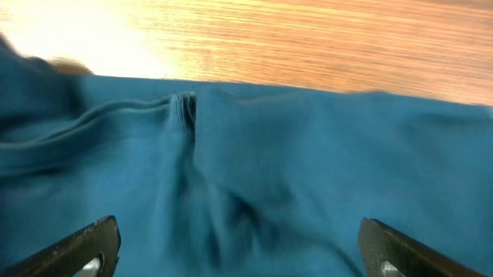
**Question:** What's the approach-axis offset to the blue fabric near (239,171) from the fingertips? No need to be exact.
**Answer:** roughly 63 millimeters

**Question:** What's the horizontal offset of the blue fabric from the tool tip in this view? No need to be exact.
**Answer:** left by 3 millimeters

